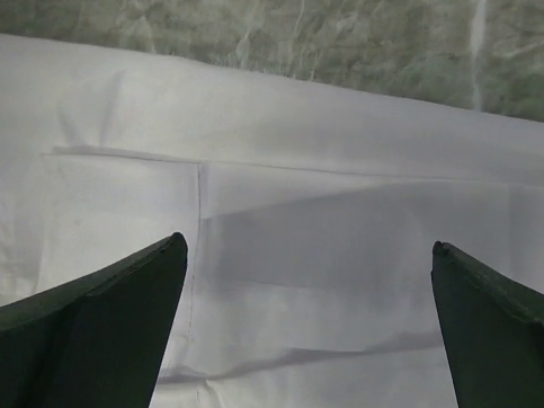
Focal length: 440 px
Measured at the fingertips, my distance to the white cloth at (310, 196) is 36 mm.
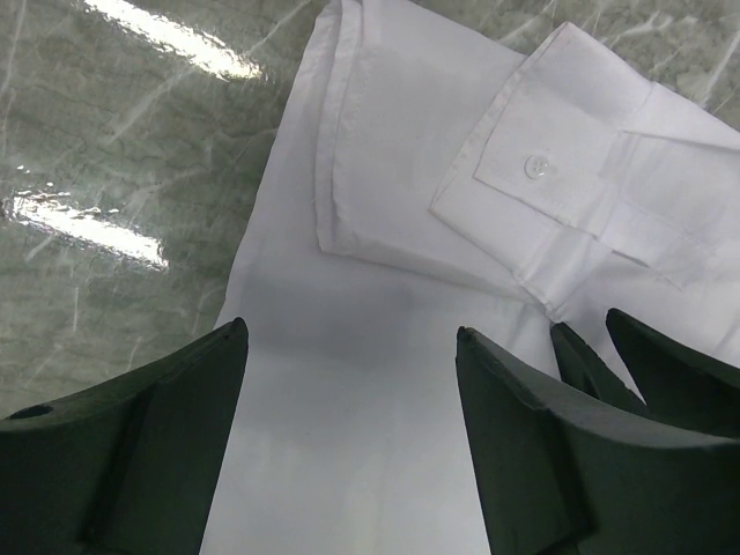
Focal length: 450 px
Measured at the fingertips, my distance to the white cloth at (414, 126) is 100 mm.
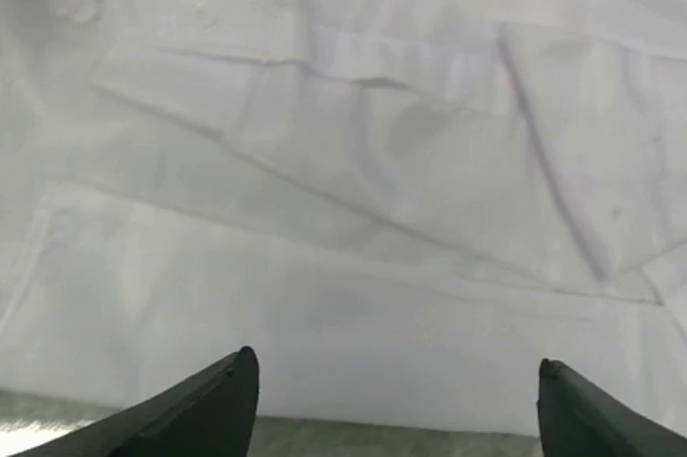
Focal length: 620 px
Measured at the fingertips, my distance to the white cloth at (411, 153) is 171 mm.
